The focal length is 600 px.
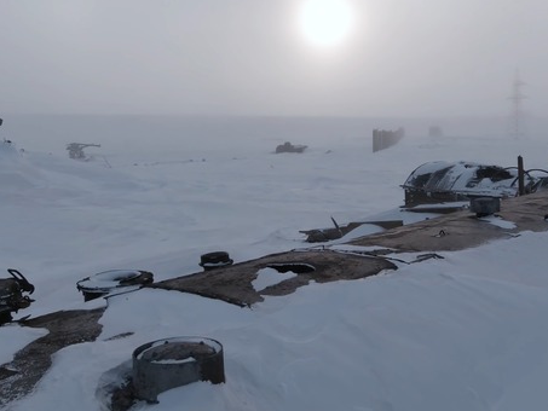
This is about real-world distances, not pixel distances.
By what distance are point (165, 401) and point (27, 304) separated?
220 cm

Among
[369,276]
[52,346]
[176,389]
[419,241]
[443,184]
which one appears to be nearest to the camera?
[176,389]

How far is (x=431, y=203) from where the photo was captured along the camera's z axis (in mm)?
14254

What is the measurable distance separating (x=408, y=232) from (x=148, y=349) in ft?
17.5

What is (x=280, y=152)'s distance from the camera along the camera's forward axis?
2118 inches

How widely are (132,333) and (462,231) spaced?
4.85 m

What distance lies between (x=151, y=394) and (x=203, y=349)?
13.8 inches

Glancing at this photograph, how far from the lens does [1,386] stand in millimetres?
3598

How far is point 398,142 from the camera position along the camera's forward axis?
2521 inches

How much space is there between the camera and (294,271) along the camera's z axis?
5903 mm

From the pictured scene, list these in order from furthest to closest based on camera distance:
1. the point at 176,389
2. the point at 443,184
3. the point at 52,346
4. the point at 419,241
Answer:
the point at 443,184 > the point at 419,241 > the point at 52,346 > the point at 176,389

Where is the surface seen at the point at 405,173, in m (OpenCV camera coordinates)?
(7.67, -1.86, 34.25)

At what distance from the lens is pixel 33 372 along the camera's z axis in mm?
3762

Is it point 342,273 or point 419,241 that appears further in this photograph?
point 419,241

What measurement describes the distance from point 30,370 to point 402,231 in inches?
226

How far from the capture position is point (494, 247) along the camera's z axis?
22.4ft

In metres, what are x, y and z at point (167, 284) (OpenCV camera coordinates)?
(-0.96, 0.72, 5.53)

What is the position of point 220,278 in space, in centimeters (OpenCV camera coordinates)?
(-49, 69, 570)

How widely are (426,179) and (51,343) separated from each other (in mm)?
11838

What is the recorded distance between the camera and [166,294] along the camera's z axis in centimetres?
523

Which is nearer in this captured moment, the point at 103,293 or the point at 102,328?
the point at 102,328

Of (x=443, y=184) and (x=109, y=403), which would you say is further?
(x=443, y=184)

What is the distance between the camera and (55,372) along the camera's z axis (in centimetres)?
371
